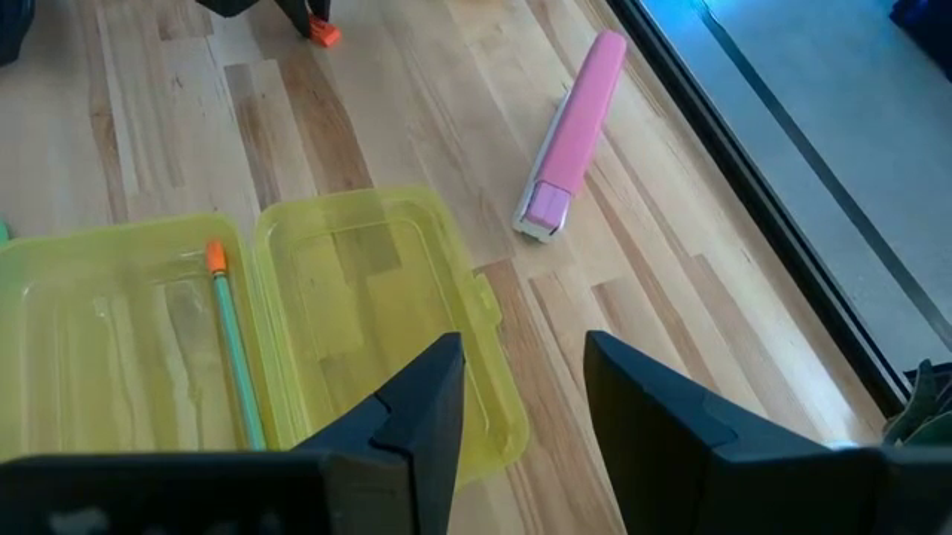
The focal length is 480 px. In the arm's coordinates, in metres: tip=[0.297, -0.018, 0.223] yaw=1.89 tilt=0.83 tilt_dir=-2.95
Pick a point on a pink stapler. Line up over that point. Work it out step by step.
Pink stapler: at (557, 179)
Where the gripper would land: (452, 454)
Gap right in the image ≈ 0.069 m
Gap up in the image ≈ 0.191 m
Image right, in the arm's axes = (cos(yaw), sin(yaw)) = (cos(1.89), sin(1.89)) = (-0.314, 0.949)
Image up, in the arm's axes = (-sin(yaw), cos(yaw)) = (-0.949, -0.314)
Move = gap right · image right + gap up · image up = 0.069 · (-0.314, 0.949) + 0.191 · (-0.949, -0.314) = (-0.203, 0.006) m
Target = tip + move = (0.297, -0.018) + (-0.203, 0.006) = (0.094, -0.012) m
Length of the move = √((-0.203)² + 0.006²) = 0.203 m
Lined up before the move (within 0.02 m)? 0.203 ≥ 0.02, so no
